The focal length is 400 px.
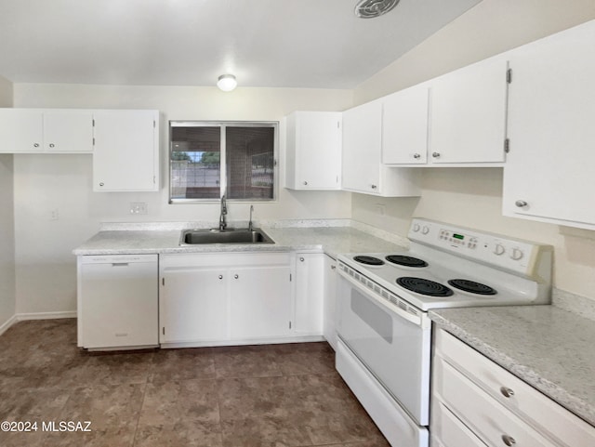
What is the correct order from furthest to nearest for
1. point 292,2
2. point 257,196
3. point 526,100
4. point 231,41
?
point 257,196
point 231,41
point 292,2
point 526,100

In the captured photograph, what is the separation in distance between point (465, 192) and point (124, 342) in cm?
269

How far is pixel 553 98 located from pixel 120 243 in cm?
297

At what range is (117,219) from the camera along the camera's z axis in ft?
12.5

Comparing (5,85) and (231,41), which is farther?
(5,85)

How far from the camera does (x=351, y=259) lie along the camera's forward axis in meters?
2.61

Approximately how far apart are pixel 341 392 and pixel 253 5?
2.38 metres

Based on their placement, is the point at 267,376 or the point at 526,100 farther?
the point at 267,376

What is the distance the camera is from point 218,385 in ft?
8.98

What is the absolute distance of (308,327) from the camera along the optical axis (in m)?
3.35

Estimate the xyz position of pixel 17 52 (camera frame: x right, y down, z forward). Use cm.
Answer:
(-198, -121, 286)

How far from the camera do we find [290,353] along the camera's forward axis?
323cm

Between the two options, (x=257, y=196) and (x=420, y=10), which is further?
(x=257, y=196)

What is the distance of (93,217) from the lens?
3.79 m

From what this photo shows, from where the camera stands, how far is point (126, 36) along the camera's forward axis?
2.56m

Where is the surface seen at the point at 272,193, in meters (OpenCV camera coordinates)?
(-0.25, -0.30, 4.09)

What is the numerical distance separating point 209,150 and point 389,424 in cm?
289

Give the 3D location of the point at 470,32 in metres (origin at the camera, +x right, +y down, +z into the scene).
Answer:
(0.97, -1.07, 2.27)

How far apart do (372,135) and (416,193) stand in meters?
0.53

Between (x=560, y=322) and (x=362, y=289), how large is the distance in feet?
3.27

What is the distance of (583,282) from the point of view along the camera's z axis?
65.1 inches

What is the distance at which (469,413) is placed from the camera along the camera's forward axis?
1496mm

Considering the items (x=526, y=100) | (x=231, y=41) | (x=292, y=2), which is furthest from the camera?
(x=231, y=41)
